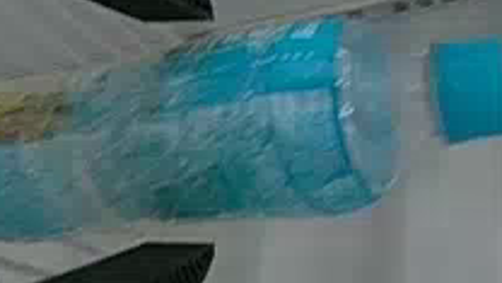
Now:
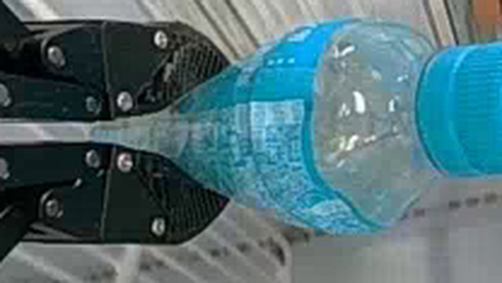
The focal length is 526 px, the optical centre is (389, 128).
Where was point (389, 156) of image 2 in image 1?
moved
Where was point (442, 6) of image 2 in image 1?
out of view
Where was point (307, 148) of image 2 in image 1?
moved
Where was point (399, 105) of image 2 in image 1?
moved
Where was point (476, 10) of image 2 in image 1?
out of view
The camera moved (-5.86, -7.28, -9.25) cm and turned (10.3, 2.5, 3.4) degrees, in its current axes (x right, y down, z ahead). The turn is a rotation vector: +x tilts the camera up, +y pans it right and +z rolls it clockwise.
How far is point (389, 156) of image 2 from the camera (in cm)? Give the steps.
Match in image 1: it moved, so can't triangulate
Depth: about 12.7 cm
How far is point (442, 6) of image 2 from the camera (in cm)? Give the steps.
Match in image 1: out of view, so can't triangulate
Depth: about 26.5 cm
